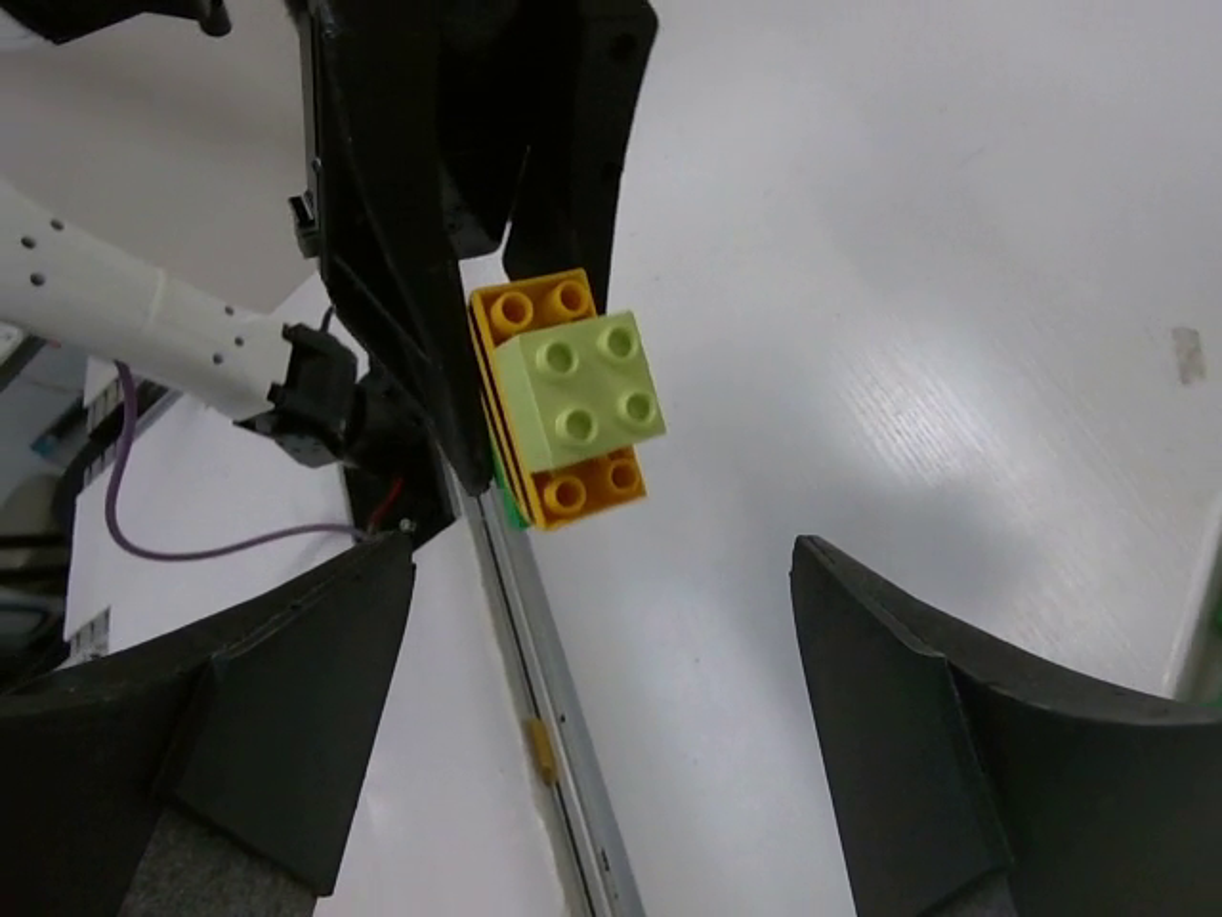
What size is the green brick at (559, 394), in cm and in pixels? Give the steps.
Actual span ≈ 3.6 cm
Opposite edges: (505, 410), (648, 369)
Span in the image = √((648 - 505)² + (410 - 369)²) = 149 px
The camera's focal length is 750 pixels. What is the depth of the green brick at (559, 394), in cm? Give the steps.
Depth = focal length · actual span / span in the image = 750 · 3.6 / 149 = 18.1 cm
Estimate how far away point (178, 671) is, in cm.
7.9
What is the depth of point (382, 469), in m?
0.618
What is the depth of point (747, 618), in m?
0.434
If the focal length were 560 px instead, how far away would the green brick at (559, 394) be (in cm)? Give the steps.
Depth = focal length · actual span / span in the image = 560 · 3.6 / 149 = 13.5 cm
